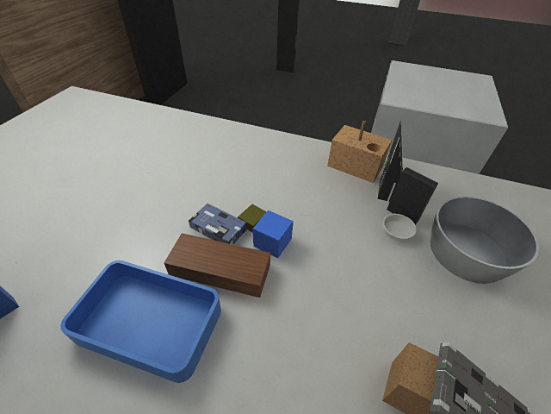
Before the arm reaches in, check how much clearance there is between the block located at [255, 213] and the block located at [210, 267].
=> 5.0 cm
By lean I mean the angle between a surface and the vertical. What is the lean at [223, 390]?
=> 90 degrees
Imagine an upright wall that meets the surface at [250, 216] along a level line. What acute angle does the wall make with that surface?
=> 90 degrees
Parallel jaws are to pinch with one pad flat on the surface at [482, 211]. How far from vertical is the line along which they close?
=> 80 degrees
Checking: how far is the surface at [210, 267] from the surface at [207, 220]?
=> 9.6 cm
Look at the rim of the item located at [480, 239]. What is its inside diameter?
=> 12.4 cm
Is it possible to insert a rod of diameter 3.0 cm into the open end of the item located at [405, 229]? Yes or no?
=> yes
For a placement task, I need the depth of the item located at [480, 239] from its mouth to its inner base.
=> 5.1 cm
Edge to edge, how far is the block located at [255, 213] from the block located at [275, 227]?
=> 1.2 cm
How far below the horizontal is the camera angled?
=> 46 degrees
